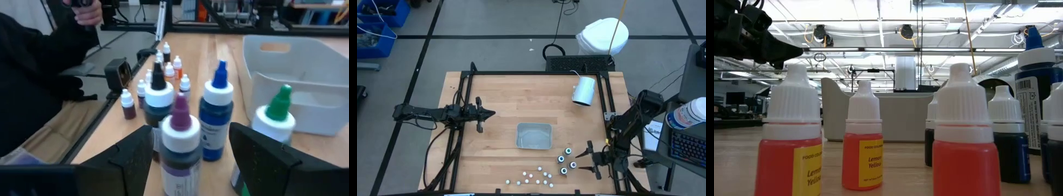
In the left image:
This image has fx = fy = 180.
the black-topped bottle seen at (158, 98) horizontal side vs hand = left
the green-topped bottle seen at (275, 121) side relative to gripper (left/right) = right
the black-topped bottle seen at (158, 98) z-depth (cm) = 16.2
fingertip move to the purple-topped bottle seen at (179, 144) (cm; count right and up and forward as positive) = (-0.8, -1.7, 0.8)
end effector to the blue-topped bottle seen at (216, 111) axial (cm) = 5.9
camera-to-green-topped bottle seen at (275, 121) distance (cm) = 12.6
